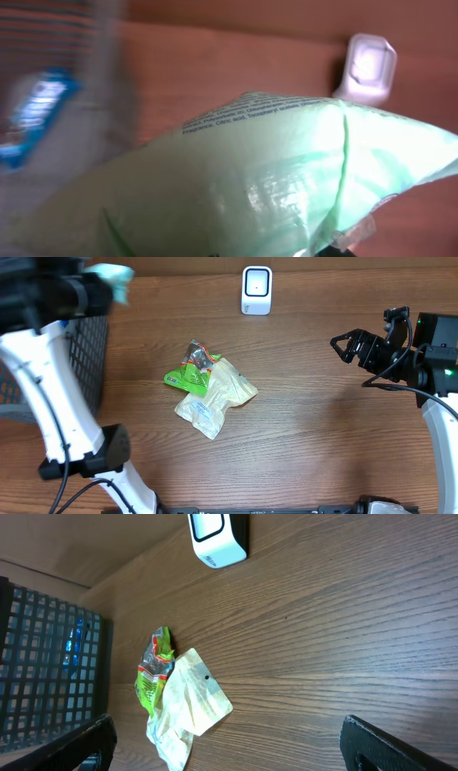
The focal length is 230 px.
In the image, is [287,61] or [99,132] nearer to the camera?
[99,132]

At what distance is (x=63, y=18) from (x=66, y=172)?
339 millimetres

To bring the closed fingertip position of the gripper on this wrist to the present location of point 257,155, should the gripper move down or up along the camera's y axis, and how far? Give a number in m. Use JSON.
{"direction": "up", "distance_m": 0.024}

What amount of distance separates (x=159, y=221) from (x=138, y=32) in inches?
21.06

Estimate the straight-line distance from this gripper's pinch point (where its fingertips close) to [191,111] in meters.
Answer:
0.41

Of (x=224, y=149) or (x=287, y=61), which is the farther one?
(x=287, y=61)

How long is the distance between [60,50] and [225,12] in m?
0.36

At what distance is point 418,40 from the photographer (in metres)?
0.56

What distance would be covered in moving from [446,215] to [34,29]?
0.98 meters

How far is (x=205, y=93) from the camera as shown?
504 mm

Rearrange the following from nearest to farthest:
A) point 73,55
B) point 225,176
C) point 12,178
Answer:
point 225,176 < point 12,178 < point 73,55

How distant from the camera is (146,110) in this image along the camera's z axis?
0.48m

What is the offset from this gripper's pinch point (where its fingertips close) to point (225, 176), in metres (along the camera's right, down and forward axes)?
(-0.001, -0.018, -0.018)

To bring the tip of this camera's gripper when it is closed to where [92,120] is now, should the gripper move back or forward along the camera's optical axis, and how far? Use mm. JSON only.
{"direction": "forward", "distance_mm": 345}

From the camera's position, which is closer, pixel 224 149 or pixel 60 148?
pixel 224 149

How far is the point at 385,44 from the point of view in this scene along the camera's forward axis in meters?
0.47

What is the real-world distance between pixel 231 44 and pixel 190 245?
0.52 m

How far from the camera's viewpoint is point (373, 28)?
0.53 meters

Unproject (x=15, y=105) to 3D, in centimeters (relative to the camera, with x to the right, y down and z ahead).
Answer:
(-39.9, -4.3, 42.7)

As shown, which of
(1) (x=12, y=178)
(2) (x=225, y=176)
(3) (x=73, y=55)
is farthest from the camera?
(3) (x=73, y=55)

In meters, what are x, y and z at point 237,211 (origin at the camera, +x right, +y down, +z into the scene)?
(0.002, 0.026, 0.074)

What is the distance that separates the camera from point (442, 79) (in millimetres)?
583

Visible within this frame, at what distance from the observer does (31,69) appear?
47.1 cm

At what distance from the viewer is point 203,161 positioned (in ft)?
0.26

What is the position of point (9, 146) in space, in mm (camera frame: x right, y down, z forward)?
(-389, 31, 406)

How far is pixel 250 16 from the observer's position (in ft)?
1.70
